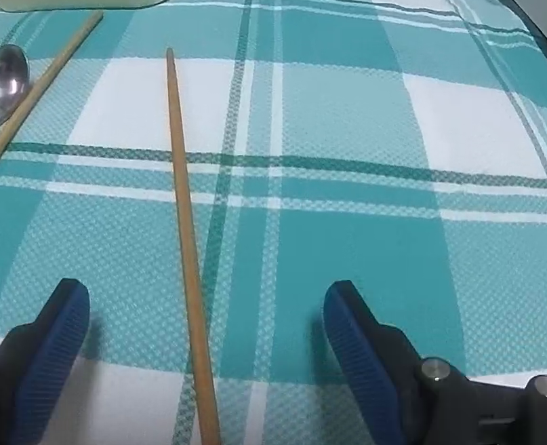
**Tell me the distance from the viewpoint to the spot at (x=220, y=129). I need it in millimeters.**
192 mm

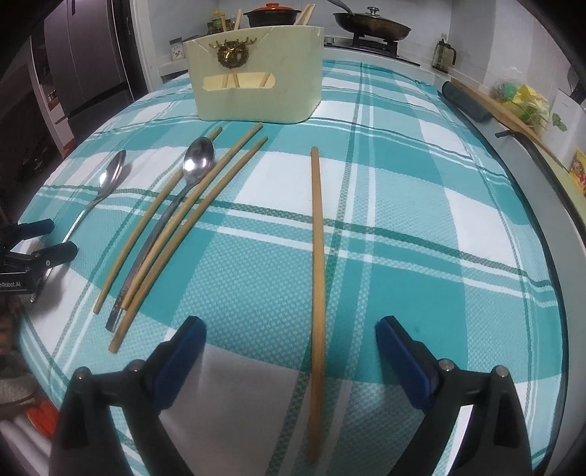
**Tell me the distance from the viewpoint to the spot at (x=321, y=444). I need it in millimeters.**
76 mm

